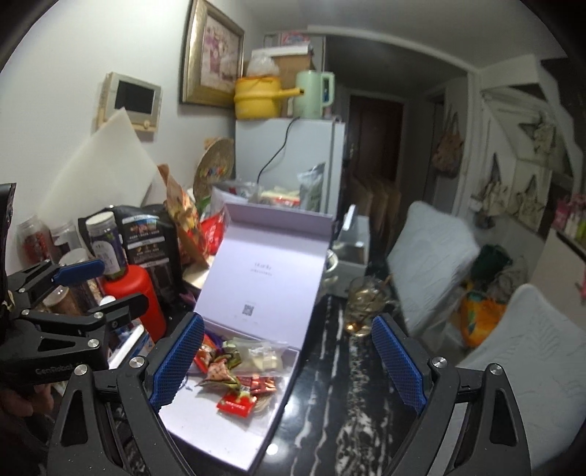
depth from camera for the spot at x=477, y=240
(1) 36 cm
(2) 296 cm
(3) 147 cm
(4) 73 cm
3
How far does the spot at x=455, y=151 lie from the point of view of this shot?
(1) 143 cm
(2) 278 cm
1
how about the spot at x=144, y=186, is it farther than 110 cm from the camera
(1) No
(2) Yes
1
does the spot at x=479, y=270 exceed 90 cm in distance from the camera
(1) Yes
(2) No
1
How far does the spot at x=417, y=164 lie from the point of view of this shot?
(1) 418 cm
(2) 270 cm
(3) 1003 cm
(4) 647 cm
2
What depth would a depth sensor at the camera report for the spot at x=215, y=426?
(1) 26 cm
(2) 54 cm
1
